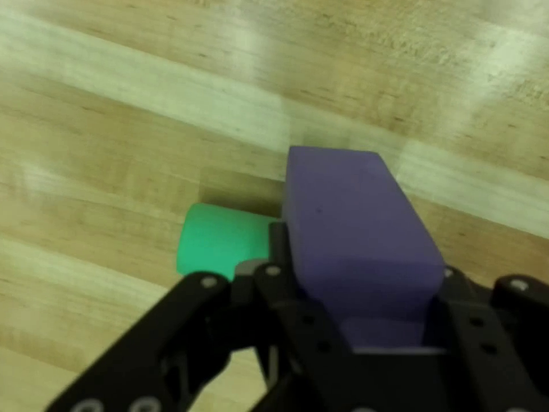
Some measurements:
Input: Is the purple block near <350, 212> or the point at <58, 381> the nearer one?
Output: purple block near <350, 212>
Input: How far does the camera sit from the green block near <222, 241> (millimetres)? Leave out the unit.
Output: 189
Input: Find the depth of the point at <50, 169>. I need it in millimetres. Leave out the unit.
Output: 225
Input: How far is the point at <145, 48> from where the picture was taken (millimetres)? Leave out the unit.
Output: 188
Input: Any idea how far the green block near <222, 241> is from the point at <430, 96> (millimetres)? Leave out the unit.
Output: 111
